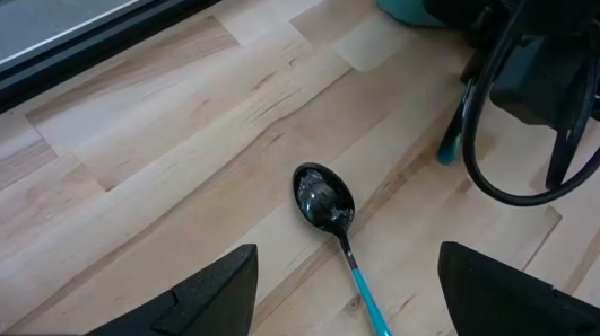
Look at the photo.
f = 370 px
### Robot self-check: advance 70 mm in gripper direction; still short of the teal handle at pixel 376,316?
Yes

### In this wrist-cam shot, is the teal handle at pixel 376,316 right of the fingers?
Yes

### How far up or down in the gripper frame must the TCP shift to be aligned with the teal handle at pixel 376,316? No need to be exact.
Down by 117 mm

